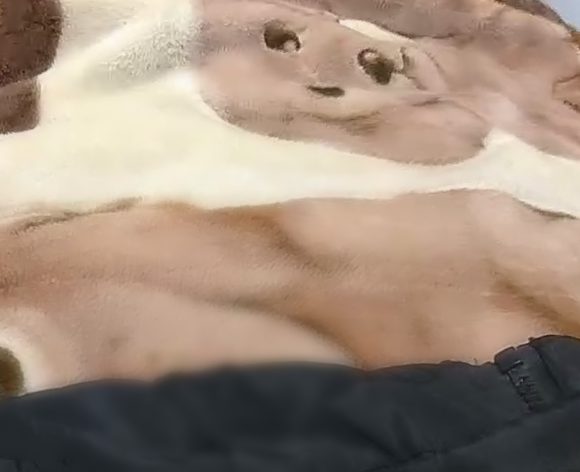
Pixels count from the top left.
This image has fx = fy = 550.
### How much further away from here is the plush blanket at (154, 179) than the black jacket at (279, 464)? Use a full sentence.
The plush blanket at (154, 179) is farther from the camera than the black jacket at (279, 464) by 5.5 inches.

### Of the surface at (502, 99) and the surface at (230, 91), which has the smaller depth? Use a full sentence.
Of the surface at (230, 91) and the surface at (502, 99), the one nearer the lens is the surface at (230, 91).

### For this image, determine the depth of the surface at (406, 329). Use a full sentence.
The estimated depth of the surface at (406, 329) from the camera is 8.5 inches.

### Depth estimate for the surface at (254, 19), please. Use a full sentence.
From the viewpoint of this photo, the surface at (254, 19) is 16.7 inches away.

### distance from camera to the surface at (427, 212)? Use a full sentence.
From the viewpoint of this photo, the surface at (427, 212) is 11.1 inches away.

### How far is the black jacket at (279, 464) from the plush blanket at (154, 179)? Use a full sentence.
The distance of the black jacket at (279, 464) from the plush blanket at (154, 179) is about 7.0 inches.

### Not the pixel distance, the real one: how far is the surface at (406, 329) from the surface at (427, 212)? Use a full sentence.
The straight-line distance between the surface at (406, 329) and the surface at (427, 212) is 3.4 inches.

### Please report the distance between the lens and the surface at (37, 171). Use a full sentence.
The camera sees the surface at (37, 171) at a depth of 10.3 inches.

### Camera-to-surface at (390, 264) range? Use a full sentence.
Measured from the camera, the surface at (390, 264) is 9.5 inches away.

